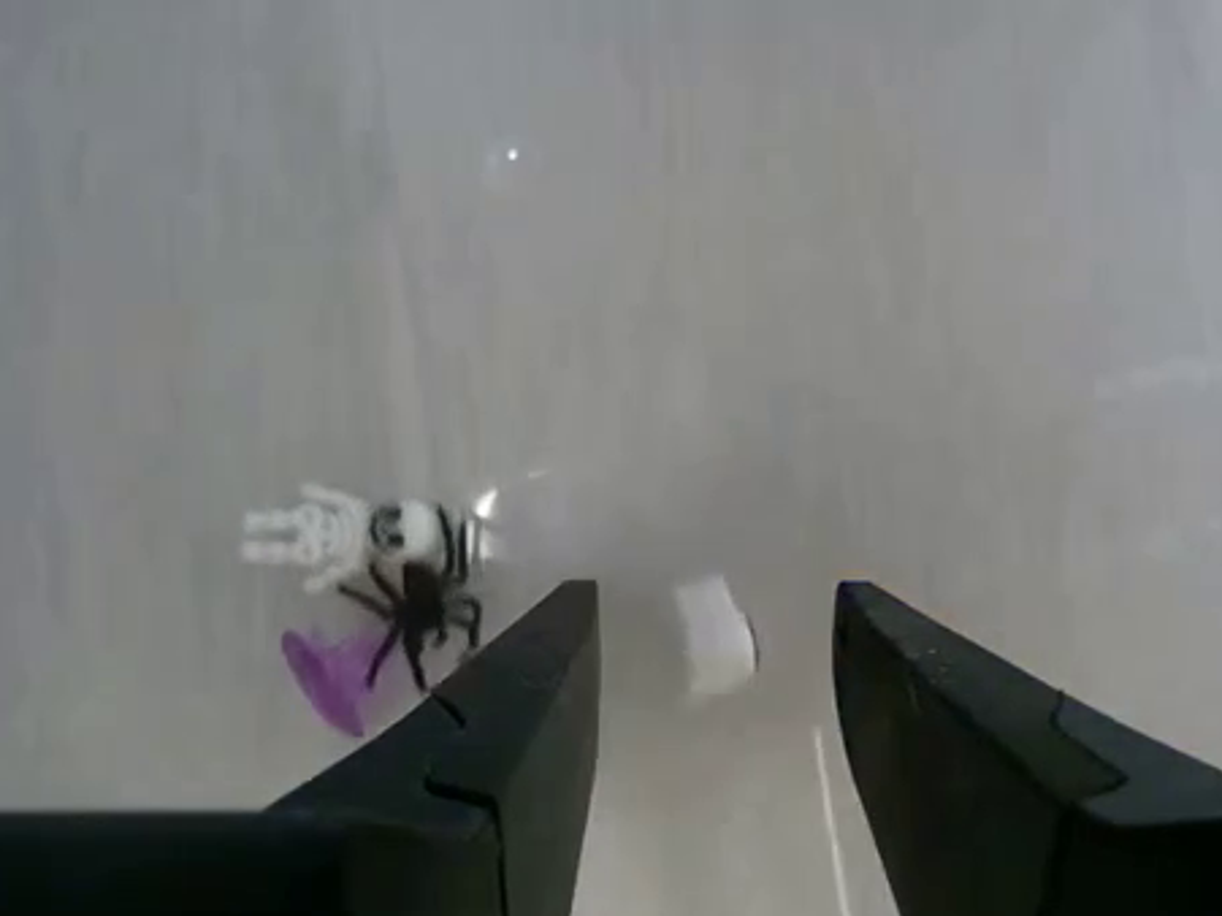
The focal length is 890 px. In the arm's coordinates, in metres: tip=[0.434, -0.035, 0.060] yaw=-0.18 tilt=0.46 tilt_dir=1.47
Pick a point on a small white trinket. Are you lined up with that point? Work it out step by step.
Small white trinket: at (716, 635)
Going straight down, the gripper lands at: (723, 615)
Error right in the picture ≈ -0.001 m
Error up in the picture ≈ -0.003 m
Picture right, in the arm's axes = (cos(yaw), sin(yaw)) = (cos(-0.18), sin(-0.18)) = (0.984, -0.179)
Picture up, in the arm's axes = (-sin(yaw), cos(yaw)) = (0.179, 0.984)
Move = error right * picture right + error up * picture up = -0.001 * (0.984, -0.179) + (-0.003) * (0.179, 0.984) = (-0.002, -0.003) m
Target = tip + move = (0.434, -0.035) + (-0.002, -0.003) = (0.432, -0.038) m
Distance to move = sqrt((-0.002)^2 + (-0.003)^2) = 0.004 m
Lined up (within 0.02 m)? 0.004 < 0.02, so yes
